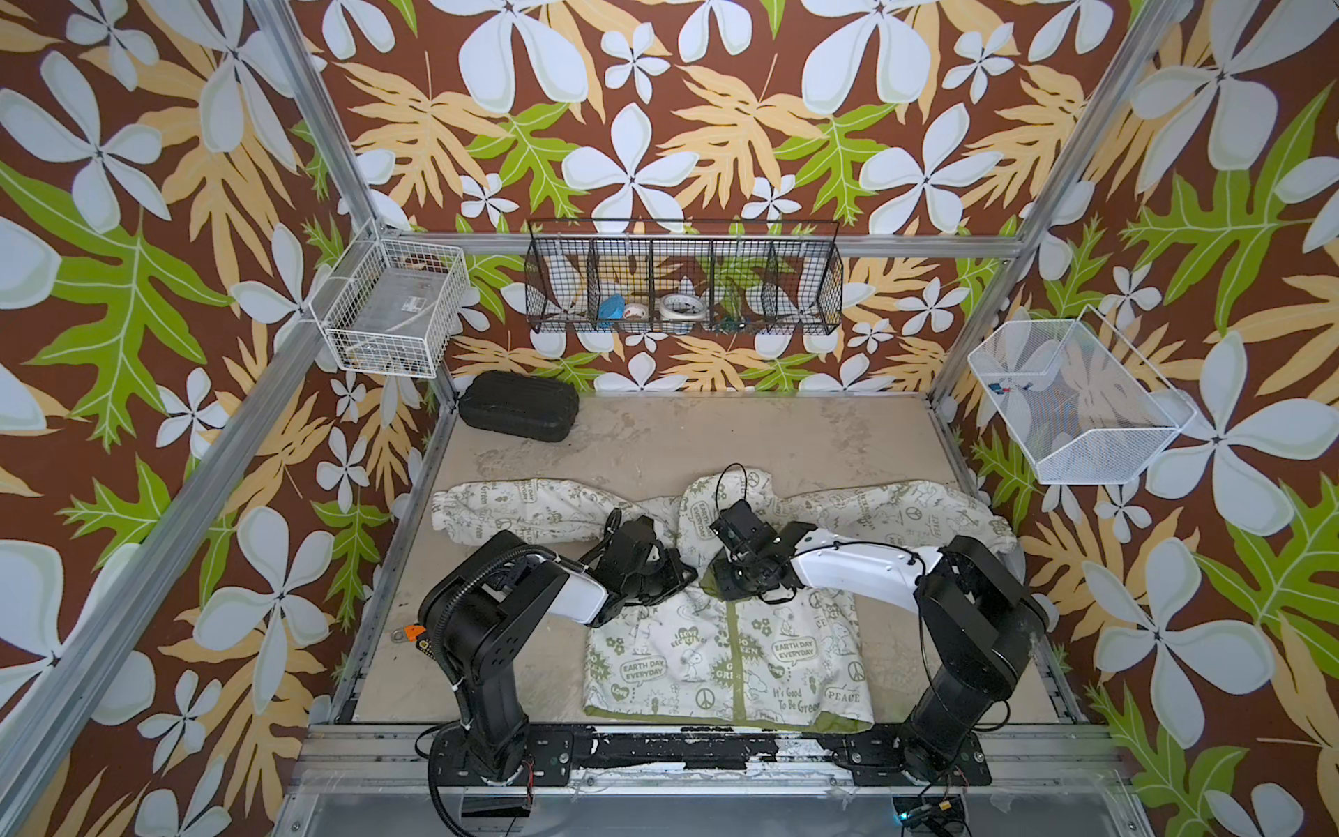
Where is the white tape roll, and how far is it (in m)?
(672, 306), 1.001 m
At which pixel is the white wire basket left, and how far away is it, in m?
(395, 306), 0.880 m
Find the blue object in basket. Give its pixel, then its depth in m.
(611, 308), 0.947 m
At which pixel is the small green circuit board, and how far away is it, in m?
(923, 814), 0.750 m
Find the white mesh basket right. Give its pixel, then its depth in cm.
(1084, 406), 82.8 cm
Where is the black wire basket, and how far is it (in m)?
(786, 277), 0.994 m
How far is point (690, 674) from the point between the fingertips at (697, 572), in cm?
17.7
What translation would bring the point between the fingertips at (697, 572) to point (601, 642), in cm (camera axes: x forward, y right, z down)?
-7.8, -16.5, 9.8
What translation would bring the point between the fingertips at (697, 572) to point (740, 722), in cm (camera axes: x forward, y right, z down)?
-15.1, 5.9, 19.4
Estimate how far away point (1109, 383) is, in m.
0.775
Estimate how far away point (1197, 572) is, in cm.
63.7
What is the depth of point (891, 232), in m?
0.956
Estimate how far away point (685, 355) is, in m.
1.188
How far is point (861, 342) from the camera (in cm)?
116.2
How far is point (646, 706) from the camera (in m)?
0.797
